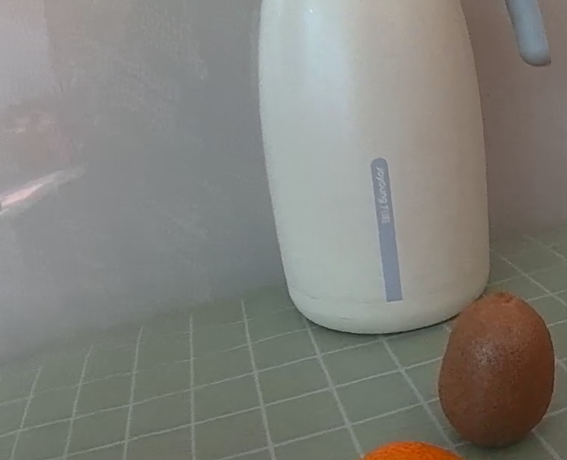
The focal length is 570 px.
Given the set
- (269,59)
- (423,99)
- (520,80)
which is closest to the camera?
(423,99)

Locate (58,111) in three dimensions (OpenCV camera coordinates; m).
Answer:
(-0.161, -0.090, 0.380)

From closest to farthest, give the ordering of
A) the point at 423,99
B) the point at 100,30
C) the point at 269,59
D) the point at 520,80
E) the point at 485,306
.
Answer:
the point at 485,306 → the point at 423,99 → the point at 269,59 → the point at 100,30 → the point at 520,80

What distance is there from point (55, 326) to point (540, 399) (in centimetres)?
35.5

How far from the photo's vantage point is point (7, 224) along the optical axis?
39.3cm

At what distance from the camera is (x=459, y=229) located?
0.991ft

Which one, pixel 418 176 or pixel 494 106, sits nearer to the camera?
pixel 418 176

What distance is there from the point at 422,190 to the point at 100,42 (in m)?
0.247

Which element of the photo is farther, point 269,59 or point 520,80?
point 520,80

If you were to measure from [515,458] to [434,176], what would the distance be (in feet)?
0.489

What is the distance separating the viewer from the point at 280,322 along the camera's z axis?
13.95 inches

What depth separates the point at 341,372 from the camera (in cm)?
28.7

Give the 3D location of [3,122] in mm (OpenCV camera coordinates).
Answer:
(-205, -86, 376)

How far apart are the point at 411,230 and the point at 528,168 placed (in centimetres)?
19.0

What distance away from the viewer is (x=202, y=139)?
39.7 cm

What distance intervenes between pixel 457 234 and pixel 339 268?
0.067 metres

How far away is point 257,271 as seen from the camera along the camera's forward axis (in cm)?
42.2

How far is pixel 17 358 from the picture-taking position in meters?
0.418

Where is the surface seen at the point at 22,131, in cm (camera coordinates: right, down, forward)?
(-19.0, -7.8, 37.9)

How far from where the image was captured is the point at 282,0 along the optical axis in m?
0.287

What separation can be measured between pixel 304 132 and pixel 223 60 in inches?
4.96

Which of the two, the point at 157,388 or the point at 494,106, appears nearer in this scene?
the point at 157,388

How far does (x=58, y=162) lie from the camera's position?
15.27 inches
